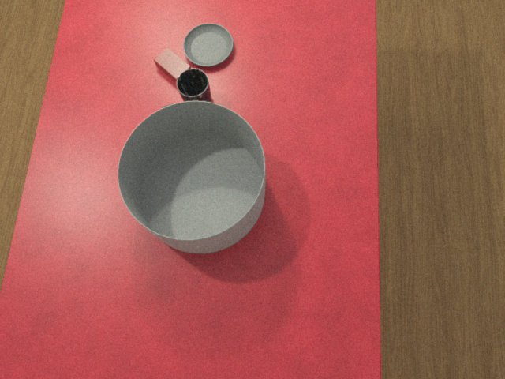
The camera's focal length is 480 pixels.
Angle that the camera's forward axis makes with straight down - 18°
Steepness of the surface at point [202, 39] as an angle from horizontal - 0°
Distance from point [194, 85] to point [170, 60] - 7.0 centimetres
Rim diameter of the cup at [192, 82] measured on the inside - 5.8 centimetres
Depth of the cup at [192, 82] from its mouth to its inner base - 5.9 centimetres
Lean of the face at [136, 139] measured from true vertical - 0°
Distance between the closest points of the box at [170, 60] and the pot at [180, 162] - 11.3 centimetres
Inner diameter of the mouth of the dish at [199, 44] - 9.8 centimetres
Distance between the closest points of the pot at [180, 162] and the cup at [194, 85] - 4.4 centimetres
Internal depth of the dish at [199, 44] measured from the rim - 1.2 centimetres
